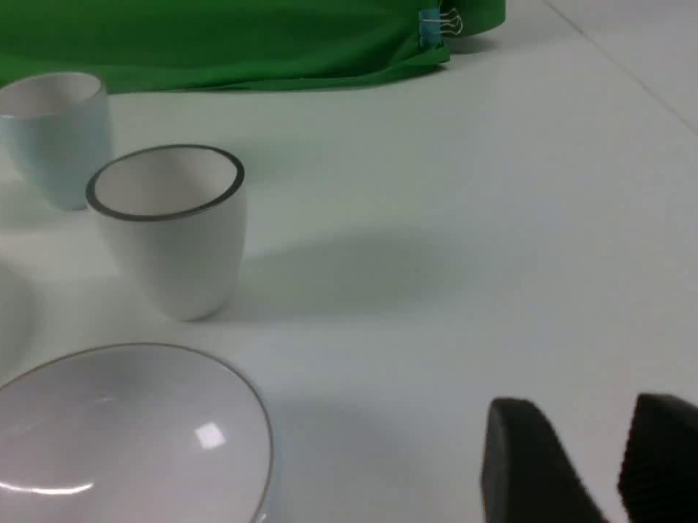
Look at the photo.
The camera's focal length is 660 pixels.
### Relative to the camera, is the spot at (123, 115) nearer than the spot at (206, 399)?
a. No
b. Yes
a

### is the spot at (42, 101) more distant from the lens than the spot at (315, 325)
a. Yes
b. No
a

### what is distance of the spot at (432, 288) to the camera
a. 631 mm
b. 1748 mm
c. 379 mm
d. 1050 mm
c

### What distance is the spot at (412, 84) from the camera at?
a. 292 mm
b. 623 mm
b

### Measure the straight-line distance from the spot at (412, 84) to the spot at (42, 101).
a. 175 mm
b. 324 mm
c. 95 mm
b

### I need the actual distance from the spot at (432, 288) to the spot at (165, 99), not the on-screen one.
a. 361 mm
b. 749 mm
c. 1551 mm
a

